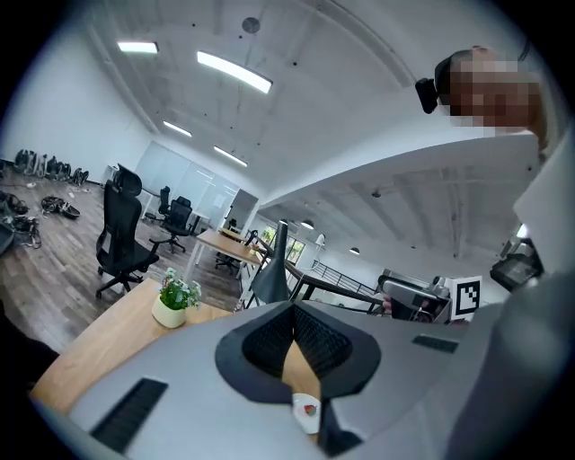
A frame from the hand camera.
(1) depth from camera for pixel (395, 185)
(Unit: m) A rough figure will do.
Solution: 2.4 m
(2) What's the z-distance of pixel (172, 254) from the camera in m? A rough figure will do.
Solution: 2.1 m
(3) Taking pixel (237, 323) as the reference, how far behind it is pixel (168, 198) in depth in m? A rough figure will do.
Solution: 3.2 m
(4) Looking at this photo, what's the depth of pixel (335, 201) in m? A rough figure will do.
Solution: 4.4 m
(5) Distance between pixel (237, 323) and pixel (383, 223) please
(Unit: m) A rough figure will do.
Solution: 5.0 m
